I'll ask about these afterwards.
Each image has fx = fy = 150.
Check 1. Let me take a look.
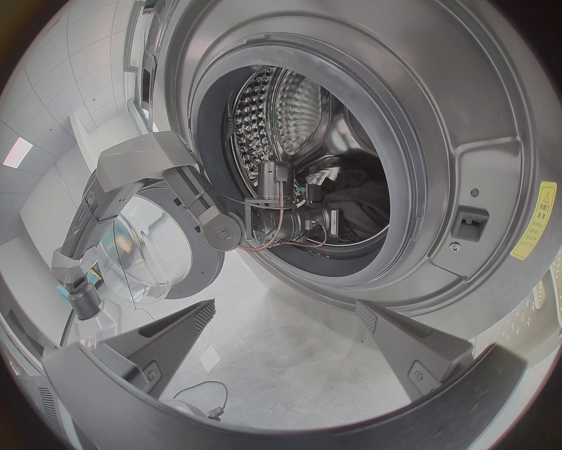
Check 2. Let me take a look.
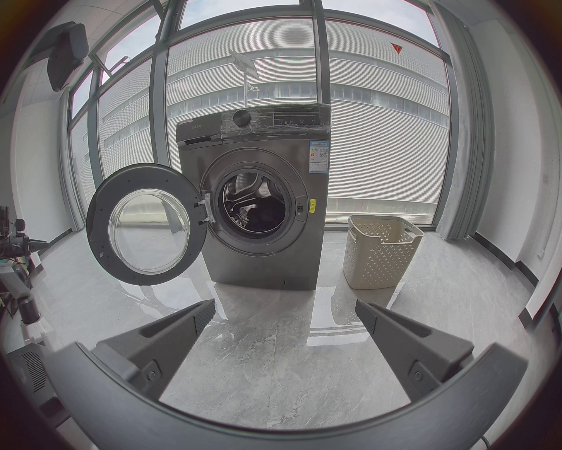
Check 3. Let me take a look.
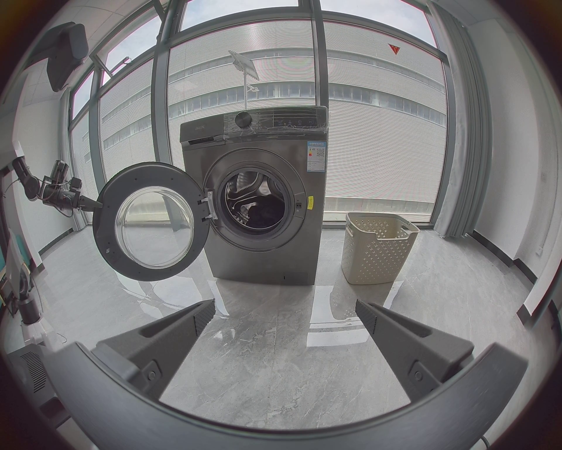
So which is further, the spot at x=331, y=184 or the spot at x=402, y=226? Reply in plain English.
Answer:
The spot at x=331, y=184.
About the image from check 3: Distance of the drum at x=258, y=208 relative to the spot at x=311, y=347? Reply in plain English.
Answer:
About 63.0cm.
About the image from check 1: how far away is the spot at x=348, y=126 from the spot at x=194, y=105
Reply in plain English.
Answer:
Looks like 30.6cm.
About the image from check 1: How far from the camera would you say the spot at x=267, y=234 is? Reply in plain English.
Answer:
That's 20.3cm.
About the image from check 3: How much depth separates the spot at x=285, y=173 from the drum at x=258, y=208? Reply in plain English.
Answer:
Depth difference is 12.3cm.
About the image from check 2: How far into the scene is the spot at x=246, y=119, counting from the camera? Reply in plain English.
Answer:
43.3cm or so.
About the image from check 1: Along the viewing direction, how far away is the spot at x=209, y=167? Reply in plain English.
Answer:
Maybe 24.4cm.
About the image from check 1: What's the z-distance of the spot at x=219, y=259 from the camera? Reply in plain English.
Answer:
Its depth is about 37.2cm.
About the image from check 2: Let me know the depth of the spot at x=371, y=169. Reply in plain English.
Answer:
Roughly 117.2cm from the viewpoint.
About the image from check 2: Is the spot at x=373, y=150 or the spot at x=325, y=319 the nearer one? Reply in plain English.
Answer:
The spot at x=325, y=319.
